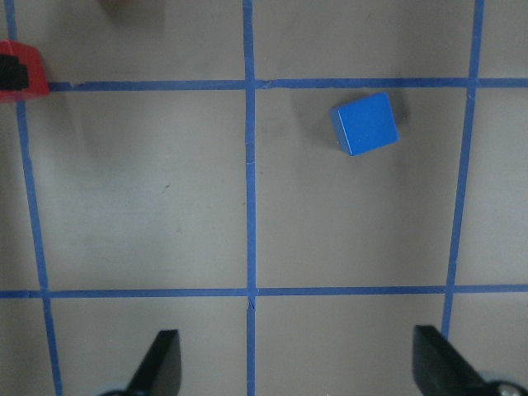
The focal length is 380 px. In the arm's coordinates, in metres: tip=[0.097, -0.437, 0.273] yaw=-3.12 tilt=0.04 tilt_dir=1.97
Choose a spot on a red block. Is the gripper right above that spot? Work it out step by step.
Red block: at (28, 55)
Going straight down, the gripper lands at: (272, 211)
Error right in the image ~ -0.238 m
Error up in the image ~ 0.170 m
Image right, in the arm's axes = (cos(yaw), sin(yaw)) = (cos(-3.12), sin(-3.12)) = (-1.000, -0.022)
Image up, in the arm's axes = (-sin(yaw), cos(yaw)) = (0.022, -1.000)
Move = error right * image right + error up * image up = -0.238 * (-1.000, -0.022) + 0.170 * (0.022, -1.000) = (0.242, -0.165) m
Goal = tip + move = (0.097, -0.437) + (0.242, -0.165) = (0.339, -0.602) m
Distance to move = sqrt(0.242**2 + (-0.165)**2) = 0.293 m
Lined up (within 0.02 m)? 0.293 >= 0.02, so no
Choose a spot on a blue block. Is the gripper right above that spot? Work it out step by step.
Blue block: at (364, 123)
Going straight down, the gripper lands at: (272, 211)
Error right in the image ~ 0.088 m
Error up in the image ~ 0.095 m
Image right, in the arm's axes = (cos(yaw), sin(yaw)) = (cos(-3.12), sin(-3.12)) = (-1.000, -0.022)
Image up, in the arm's axes = (-sin(yaw), cos(yaw)) = (0.022, -1.000)
Move = error right * image right + error up * image up = 0.088 * (-1.000, -0.022) + 0.095 * (0.022, -1.000) = (-0.086, -0.097) m
Goal = tip + move = (0.097, -0.437) + (-0.086, -0.097) = (0.011, -0.534) m
Distance to move = sqrt((-0.086)**2 + (-0.097)**2) = 0.130 m
Lined up (within 0.02 m)? 0.130 >= 0.02, so no
